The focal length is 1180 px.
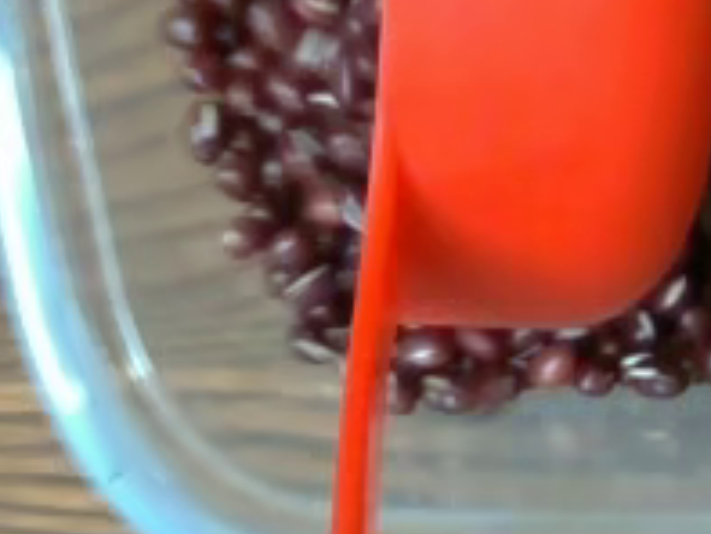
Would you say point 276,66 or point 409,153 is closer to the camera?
point 409,153

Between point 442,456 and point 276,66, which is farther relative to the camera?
point 442,456

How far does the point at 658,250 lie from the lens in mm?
102

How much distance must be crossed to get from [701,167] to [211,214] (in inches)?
5.30

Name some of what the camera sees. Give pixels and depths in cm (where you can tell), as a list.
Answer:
- orange scoop (550, 5): 9.1 cm
- clear tub (55, 294)

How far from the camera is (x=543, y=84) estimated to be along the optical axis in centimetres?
9.2

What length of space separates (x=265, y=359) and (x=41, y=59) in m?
0.09

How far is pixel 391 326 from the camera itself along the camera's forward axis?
9.3 centimetres

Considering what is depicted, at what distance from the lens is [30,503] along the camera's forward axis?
26.0 cm

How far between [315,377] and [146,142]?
0.06 meters

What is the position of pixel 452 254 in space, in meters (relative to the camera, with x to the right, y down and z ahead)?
(0.008, -0.001, 0.099)

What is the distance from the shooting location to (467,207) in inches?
3.78

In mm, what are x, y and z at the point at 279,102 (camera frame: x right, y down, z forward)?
(-10, -22, 157)

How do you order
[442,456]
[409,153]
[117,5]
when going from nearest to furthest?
[409,153] → [442,456] → [117,5]

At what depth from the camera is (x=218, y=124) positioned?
16.2 cm

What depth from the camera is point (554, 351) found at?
15.8cm

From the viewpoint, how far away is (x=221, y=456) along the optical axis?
0.751ft
